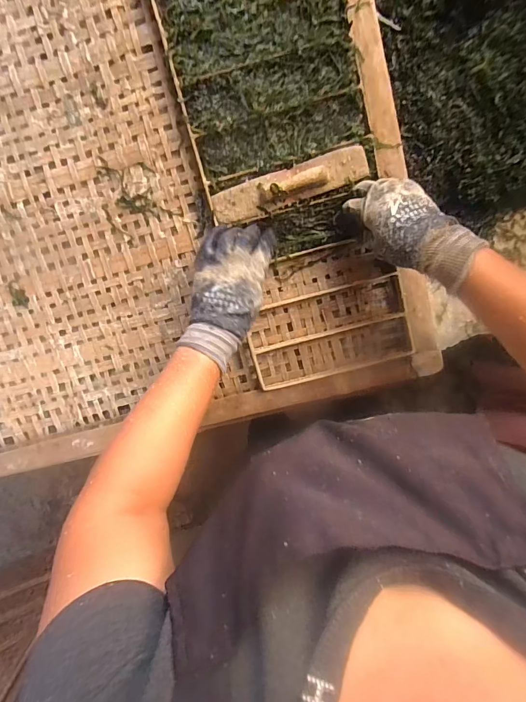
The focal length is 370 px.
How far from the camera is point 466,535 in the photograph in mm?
212

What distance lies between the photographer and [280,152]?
19.12 inches

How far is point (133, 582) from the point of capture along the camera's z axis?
0.255 m

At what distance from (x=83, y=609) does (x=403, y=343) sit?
19.08 inches

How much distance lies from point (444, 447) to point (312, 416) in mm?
961

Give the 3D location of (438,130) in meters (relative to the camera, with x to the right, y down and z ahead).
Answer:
(0.275, -0.345, 0.571)

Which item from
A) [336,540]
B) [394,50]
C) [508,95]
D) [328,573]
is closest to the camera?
[336,540]

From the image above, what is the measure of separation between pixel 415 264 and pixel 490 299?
0.083 meters

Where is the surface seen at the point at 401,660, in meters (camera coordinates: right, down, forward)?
(0.067, 0.149, 0.176)

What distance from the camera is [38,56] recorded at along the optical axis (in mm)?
494

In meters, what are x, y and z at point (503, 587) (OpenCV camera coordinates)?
(0.123, 0.121, 0.187)

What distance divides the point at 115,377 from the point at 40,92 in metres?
0.409

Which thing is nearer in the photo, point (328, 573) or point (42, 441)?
point (328, 573)

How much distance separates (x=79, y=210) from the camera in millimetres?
524

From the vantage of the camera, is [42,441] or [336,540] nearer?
[336,540]

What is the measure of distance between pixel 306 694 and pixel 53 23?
2.405 feet

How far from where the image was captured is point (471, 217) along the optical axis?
23.28 inches

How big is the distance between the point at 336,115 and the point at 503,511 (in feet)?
1.568

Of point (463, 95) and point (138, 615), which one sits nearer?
point (138, 615)

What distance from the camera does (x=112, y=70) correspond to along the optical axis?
0.488 metres

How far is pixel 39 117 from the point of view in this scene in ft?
1.658

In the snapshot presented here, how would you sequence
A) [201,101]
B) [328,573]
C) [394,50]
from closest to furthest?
[328,573], [201,101], [394,50]

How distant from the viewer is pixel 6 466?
0.599 metres
